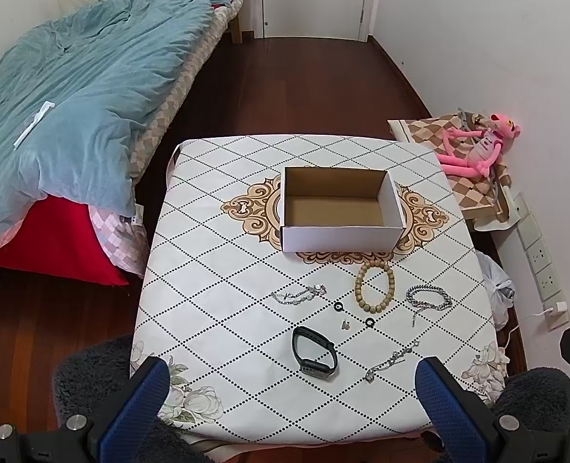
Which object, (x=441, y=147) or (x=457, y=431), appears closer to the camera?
(x=457, y=431)

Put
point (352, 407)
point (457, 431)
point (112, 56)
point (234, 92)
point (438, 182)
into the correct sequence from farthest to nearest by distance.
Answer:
point (234, 92) → point (112, 56) → point (438, 182) → point (352, 407) → point (457, 431)

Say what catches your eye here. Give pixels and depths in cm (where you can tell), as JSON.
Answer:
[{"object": "open white cardboard box", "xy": [340, 211], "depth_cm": 50.5}, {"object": "diamond-patterned desk", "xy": [215, 282], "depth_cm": 43.2}, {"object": "wooden bead bracelet", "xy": [375, 287]}]

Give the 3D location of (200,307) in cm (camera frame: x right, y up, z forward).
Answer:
(-12.1, -10.7, 40.8)

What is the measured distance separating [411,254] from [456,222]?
0.135 m

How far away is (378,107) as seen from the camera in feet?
4.933

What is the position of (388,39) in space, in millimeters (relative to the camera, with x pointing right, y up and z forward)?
(723, 1427, 1765)

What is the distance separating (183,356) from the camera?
0.367 meters

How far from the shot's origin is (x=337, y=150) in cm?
59.8

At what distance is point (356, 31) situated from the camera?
2055mm

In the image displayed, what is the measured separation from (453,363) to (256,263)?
13.18 inches

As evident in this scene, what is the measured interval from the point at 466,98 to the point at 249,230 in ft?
3.674

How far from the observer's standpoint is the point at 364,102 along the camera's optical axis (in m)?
1.519

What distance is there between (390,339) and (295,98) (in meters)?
1.437

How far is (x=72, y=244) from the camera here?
22.85 inches

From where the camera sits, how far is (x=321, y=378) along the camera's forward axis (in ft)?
1.157

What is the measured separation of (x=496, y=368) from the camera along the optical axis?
343mm

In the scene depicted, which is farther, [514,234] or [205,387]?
[514,234]
